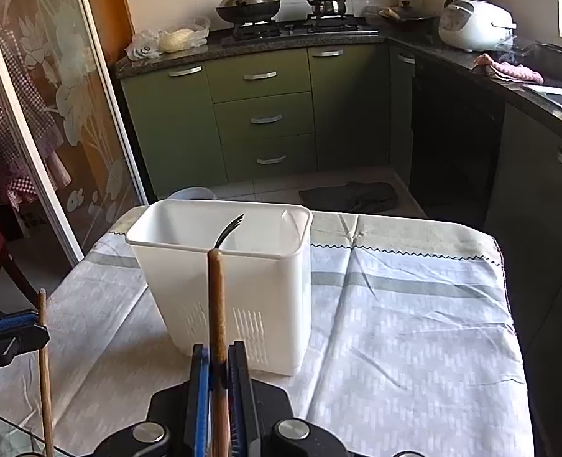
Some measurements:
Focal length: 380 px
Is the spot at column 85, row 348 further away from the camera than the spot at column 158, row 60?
no
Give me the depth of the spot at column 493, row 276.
432 mm
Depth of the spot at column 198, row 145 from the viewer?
1813 mm
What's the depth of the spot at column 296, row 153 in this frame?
1908 mm
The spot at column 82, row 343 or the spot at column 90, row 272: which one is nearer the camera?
the spot at column 82, row 343
